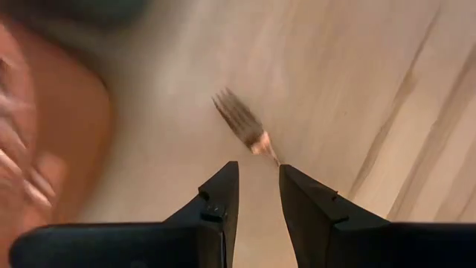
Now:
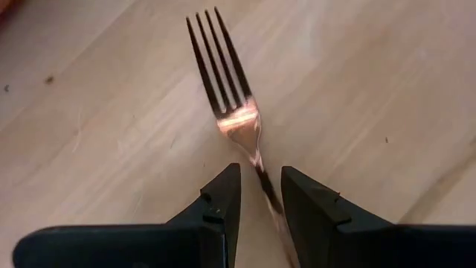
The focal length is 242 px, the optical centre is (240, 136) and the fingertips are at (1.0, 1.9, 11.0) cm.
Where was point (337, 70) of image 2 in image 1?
[302, 91]
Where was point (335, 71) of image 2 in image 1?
[301, 92]
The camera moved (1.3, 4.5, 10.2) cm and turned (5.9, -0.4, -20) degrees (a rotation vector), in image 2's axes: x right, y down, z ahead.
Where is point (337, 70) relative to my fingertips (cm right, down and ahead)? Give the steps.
In image 1: (302, 91)
Lens distortion: small
Corrected for the turn = (302, 91) rotated by (-5.9, 0.4, 20) degrees = (311, 140)
Shift in y = 140 - 70 = 70 px
Pixels from centre = 140 - 136 = 4 px
Depth = (focal length * move down - pixels from centre * move ahead) / shift = (242 * 4.5 - 4 * 10.2) / 70 = (1089 - 40.8) / 70 = 1048.2 / 70 = 15.0 cm
Right of the camera = (x - centre x) * depth / focal length = (337 - 240) * 15.0 / 242 = 6.0 cm
Down from the camera = (y - centre y) * depth / focal length = (70 - 136) * 15.0 / 242 = -4.1 cm
From the fingertips = (right, down, depth) - fingertips = (6.0, -4.1, 15.0) - (1.0, 1.9, 11.0) = (5.0, -6.0, 4.0) cm
Between the fingers? no
